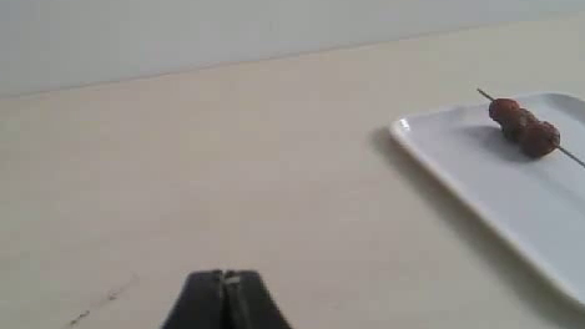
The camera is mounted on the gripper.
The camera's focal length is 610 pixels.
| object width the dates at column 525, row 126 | 2.9 cm |
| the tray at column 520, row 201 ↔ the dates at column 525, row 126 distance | 10.0 cm |
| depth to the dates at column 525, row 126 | 51.6 cm |
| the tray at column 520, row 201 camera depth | 44.4 cm |
